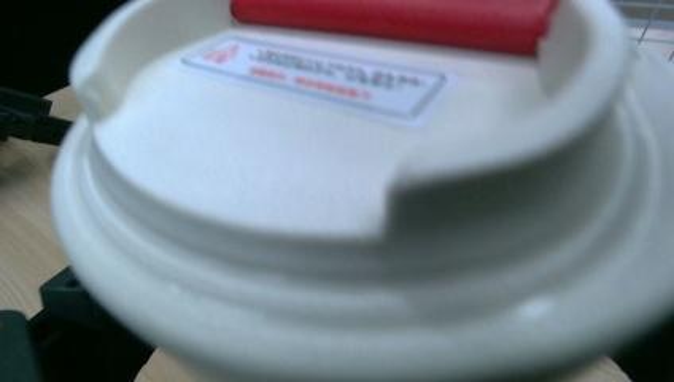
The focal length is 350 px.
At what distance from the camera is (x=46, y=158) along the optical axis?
388 millimetres

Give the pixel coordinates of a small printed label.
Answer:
[313, 77]

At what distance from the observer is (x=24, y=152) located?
1.311 feet

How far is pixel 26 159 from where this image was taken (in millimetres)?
388

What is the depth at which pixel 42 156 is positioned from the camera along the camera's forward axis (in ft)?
1.285
